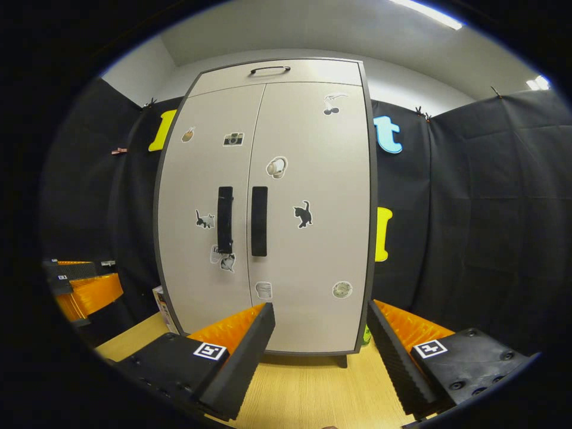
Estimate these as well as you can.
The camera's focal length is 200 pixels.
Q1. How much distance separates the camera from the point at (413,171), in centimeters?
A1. 93cm

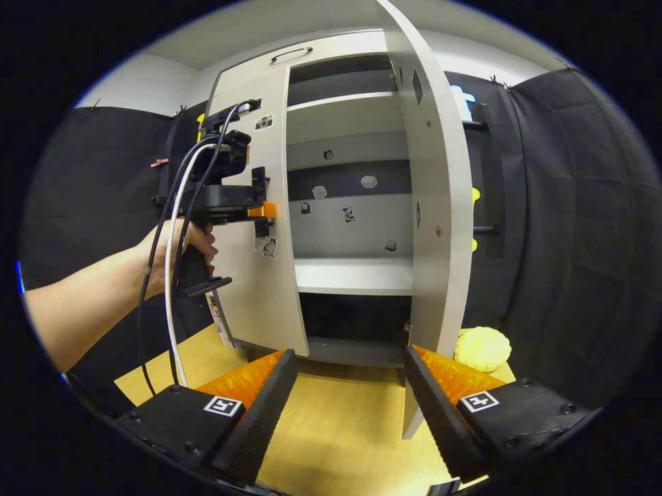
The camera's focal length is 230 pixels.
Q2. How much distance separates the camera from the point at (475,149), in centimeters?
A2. 68cm

